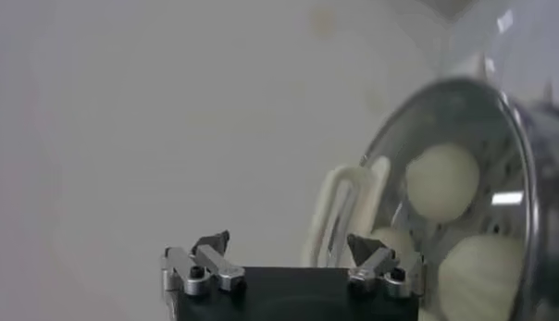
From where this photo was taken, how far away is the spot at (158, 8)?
The spot at (158, 8) sits about 26.4 inches away.
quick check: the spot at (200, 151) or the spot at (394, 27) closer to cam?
The spot at (200, 151) is closer.
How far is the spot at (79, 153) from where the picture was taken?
Maybe 23.3 inches.
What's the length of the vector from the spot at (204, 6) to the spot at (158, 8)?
The distance is about 3.9 inches.
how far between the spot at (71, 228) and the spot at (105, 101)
That's roughly 10.2 inches.
